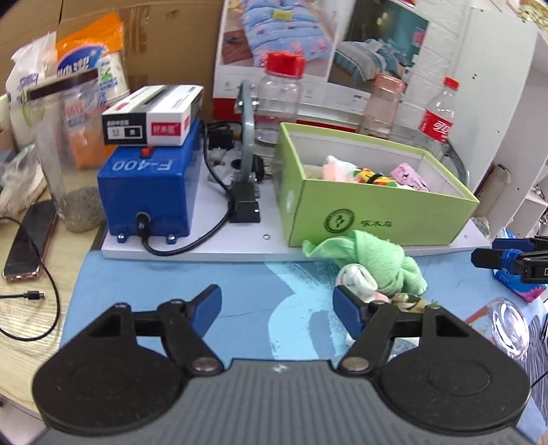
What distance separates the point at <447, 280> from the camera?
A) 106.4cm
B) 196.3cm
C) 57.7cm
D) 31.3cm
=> D
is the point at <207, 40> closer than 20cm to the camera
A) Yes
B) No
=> B
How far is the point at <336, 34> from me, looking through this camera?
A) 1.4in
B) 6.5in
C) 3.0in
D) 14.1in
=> D
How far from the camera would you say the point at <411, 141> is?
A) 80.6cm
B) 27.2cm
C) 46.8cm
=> C
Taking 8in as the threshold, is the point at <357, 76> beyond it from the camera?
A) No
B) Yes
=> B
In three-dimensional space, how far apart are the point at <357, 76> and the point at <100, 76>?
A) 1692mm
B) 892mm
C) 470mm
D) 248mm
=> C
